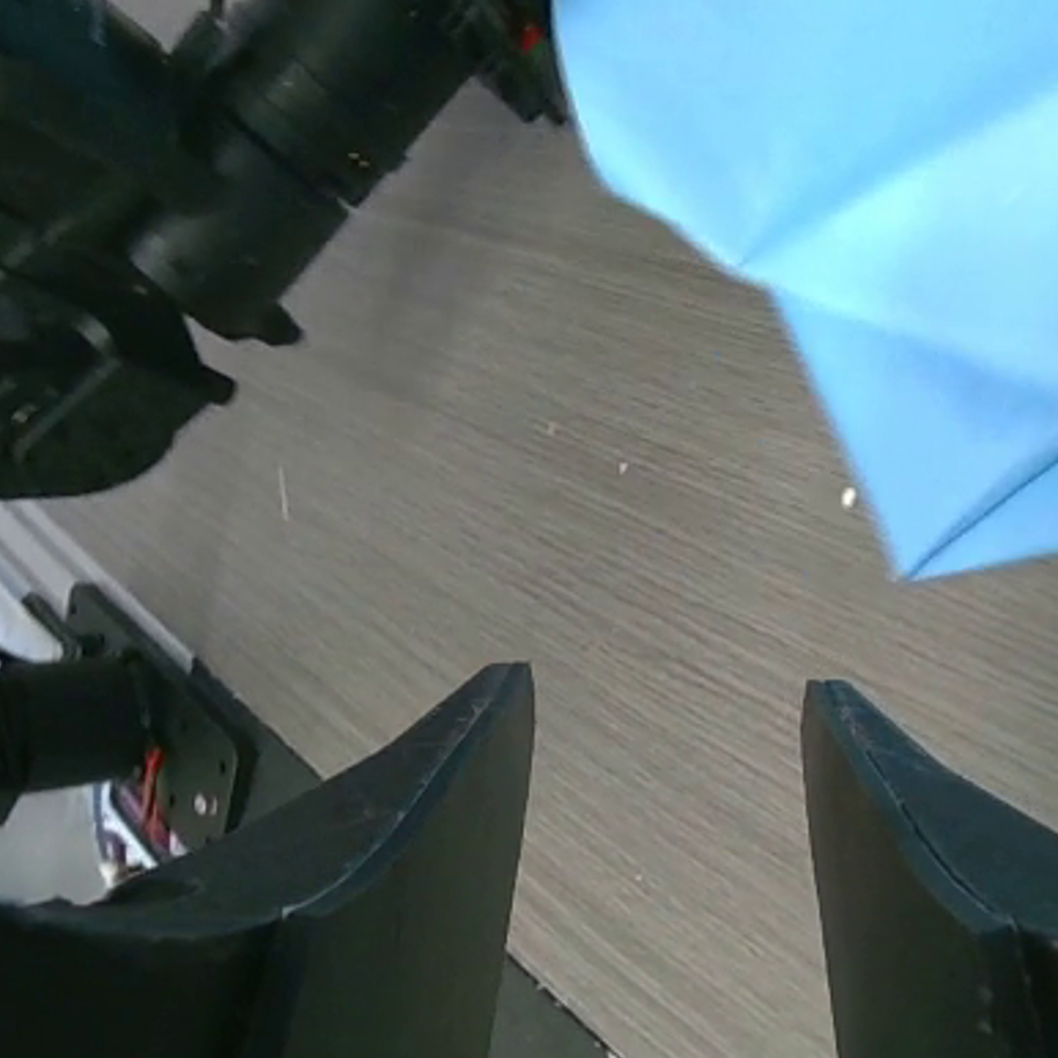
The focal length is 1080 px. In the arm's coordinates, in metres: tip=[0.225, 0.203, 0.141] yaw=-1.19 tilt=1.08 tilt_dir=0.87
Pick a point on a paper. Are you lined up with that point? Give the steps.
Paper: pixel (1045, 171)
Going straight down, the gripper lands at: (1035, 660)
Error right in the picture ≈ 0.015 m
Error up in the picture ≈ 0.100 m
Picture right, in the arm's axes = (cos(yaw), sin(yaw)) = (cos(-1.19), sin(-1.19)) = (0.372, -0.928)
Picture up, in the arm's axes = (-sin(yaw), cos(yaw)) = (0.928, 0.372)
Move = error right * picture right + error up * picture up = 0.015 * (0.372, -0.928) + 0.100 * (0.928, 0.372) = (0.098, 0.023) m
Target = tip + move = (0.225, 0.203) + (0.098, 0.023) = (0.323, 0.226) m
Length of the move = sqrt(0.098^2 + 0.023^2) = 0.101 m
Lined up (within 0.02 m)? 0.101 >= 0.02, so no
